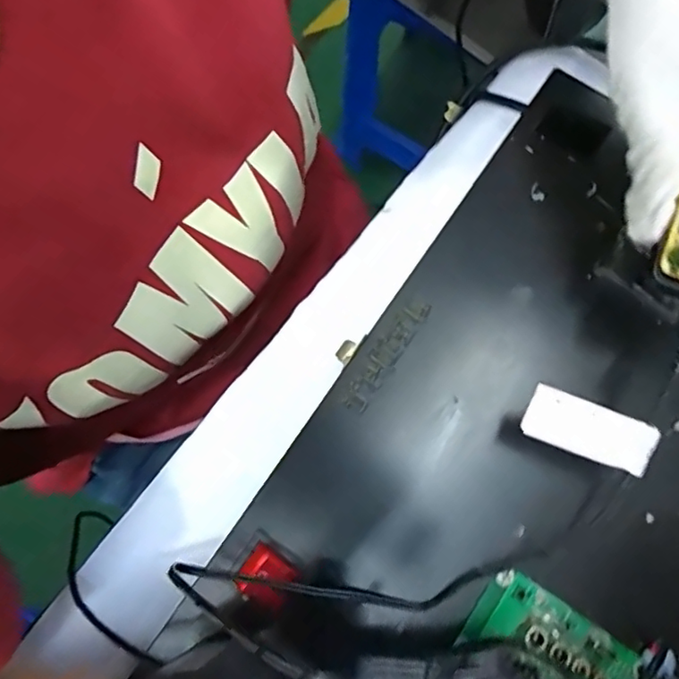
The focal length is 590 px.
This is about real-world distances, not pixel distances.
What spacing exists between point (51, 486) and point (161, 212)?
0.982 feet

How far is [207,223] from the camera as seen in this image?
28.4cm

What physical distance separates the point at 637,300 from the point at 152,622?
274mm

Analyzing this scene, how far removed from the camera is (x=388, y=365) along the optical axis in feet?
0.861

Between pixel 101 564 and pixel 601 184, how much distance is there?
0.309 metres

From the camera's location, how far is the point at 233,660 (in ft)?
0.563

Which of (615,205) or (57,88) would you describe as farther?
(615,205)

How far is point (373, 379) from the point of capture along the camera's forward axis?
10.30 inches

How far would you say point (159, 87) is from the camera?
0.235 m

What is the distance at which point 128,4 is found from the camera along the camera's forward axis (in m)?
0.209

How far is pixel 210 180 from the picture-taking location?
0.896 feet

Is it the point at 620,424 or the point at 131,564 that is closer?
the point at 620,424

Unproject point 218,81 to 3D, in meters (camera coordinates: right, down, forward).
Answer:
(-0.049, -0.106, 0.247)

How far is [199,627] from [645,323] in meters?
0.244

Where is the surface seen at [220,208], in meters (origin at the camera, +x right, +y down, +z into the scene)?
(-0.056, -0.061, 0.282)

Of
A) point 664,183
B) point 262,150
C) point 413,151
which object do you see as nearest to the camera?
point 664,183

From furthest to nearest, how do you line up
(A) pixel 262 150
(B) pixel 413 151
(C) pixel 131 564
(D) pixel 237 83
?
1. (B) pixel 413 151
2. (C) pixel 131 564
3. (A) pixel 262 150
4. (D) pixel 237 83

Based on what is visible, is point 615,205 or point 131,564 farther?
point 131,564

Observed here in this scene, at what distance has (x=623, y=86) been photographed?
20.8 centimetres

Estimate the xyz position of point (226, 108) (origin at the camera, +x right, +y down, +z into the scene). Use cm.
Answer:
(-4.8, -9.8, 25.6)

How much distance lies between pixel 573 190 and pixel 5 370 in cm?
25.8

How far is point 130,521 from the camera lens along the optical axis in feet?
1.022

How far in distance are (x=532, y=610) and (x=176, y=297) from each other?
0.211m
